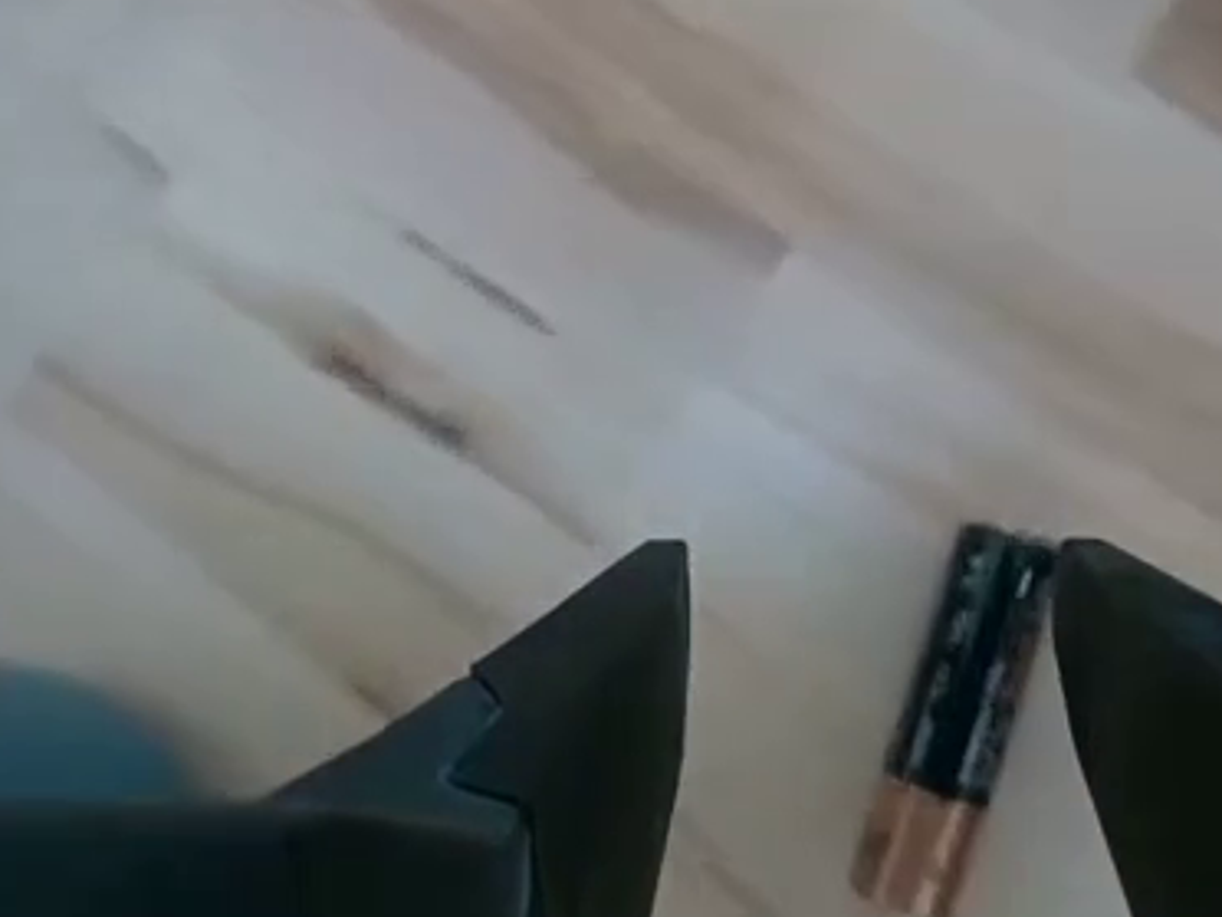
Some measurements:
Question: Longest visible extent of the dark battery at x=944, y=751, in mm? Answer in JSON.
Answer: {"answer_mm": 49}

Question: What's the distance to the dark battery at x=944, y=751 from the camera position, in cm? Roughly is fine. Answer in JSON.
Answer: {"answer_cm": 13}

